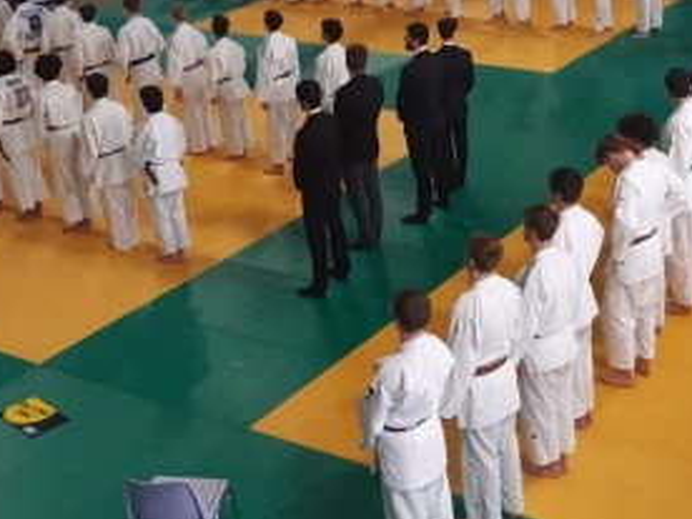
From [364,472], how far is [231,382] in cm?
161

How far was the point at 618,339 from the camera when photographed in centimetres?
844

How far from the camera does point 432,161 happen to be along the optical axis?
1154 cm

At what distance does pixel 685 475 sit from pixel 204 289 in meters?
4.69

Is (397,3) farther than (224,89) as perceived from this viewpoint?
Yes

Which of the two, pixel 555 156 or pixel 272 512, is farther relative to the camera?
pixel 555 156

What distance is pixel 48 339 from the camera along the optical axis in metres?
10.2

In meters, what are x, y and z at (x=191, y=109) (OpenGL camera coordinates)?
(-1.61, 1.59, -13.41)

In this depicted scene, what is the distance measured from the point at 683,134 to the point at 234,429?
3748 millimetres

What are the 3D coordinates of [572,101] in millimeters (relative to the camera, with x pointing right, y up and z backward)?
(2573, 1794, -13985)

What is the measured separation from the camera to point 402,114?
11.2 metres

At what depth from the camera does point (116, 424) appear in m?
9.01

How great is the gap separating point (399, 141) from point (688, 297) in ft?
15.5

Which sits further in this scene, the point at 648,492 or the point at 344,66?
the point at 344,66

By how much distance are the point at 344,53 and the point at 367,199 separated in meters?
1.54

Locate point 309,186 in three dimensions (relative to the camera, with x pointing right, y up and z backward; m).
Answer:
(-0.28, 0.58, -10.01)

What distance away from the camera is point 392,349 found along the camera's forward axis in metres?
9.52

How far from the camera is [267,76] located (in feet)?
40.3

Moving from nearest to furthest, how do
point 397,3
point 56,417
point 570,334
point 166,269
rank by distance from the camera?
point 570,334
point 56,417
point 166,269
point 397,3

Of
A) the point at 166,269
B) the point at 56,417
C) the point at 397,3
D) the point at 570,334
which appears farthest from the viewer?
the point at 397,3

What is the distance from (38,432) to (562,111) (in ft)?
23.4

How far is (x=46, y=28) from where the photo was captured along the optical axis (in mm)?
14235

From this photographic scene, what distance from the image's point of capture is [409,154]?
11827 mm
